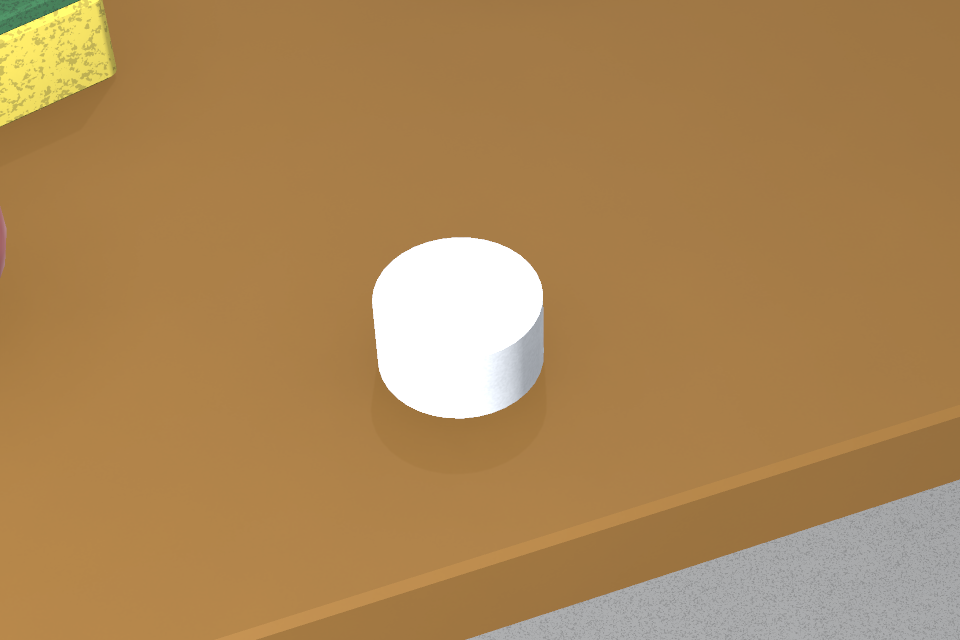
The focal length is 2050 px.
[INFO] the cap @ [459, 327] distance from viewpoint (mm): 492
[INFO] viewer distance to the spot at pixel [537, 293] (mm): 499
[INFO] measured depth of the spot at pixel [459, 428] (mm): 498
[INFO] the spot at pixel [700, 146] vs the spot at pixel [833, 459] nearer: spot at pixel [833, 459]
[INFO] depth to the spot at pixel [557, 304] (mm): 526
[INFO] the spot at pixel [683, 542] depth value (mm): 494
